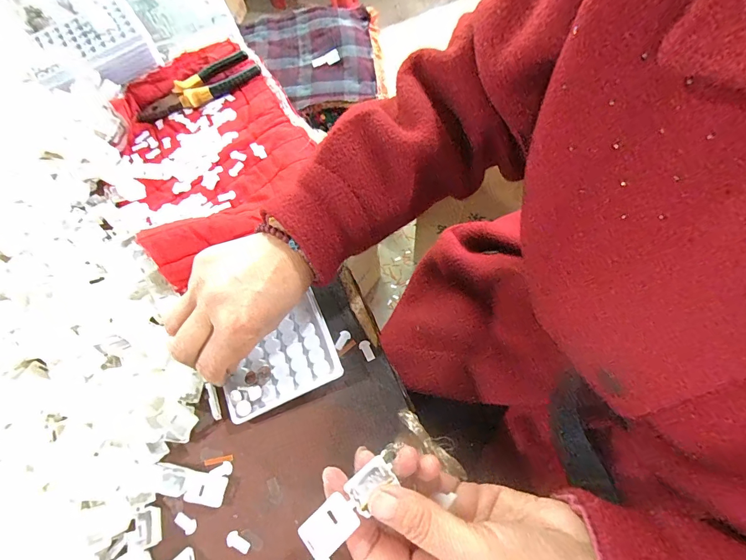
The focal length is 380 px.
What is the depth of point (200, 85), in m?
0.443
